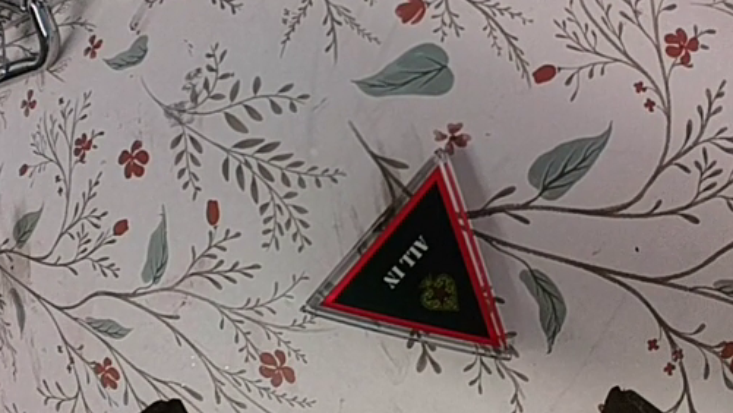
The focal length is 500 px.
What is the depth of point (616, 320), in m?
0.14
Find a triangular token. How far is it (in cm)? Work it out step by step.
Location: (411, 277)
Edges: (373, 229), (505, 344)
Size in the image = sqrt((505 - 373)**2 + (344 - 229)**2) = 175 px
Real size ~ 5.7 cm
Depth = focal length * real size / size in the image = 500 * 5.7 / 175 = 16.3 cm
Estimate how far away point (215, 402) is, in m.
0.17
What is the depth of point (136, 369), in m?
0.18
